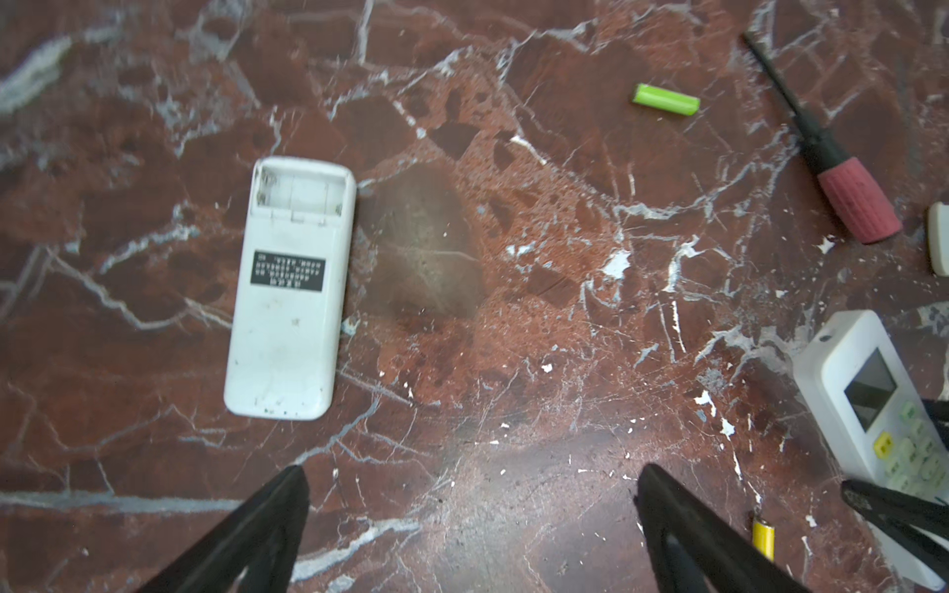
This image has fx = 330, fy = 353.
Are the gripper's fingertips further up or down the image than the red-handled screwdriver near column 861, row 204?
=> down
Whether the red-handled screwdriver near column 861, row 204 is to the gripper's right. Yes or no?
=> yes
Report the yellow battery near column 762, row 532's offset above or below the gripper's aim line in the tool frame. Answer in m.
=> 0.131 m down
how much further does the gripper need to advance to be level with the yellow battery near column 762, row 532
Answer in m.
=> 0.061 m
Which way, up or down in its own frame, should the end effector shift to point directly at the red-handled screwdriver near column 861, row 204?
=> up
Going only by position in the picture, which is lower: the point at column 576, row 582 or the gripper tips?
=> the point at column 576, row 582
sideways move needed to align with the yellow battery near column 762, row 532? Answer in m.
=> 0.184 m right
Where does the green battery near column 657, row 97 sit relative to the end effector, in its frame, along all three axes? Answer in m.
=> 0.125 m right; 0.098 m up; 0.188 m forward
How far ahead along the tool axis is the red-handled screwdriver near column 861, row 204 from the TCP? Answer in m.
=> 0.158 m
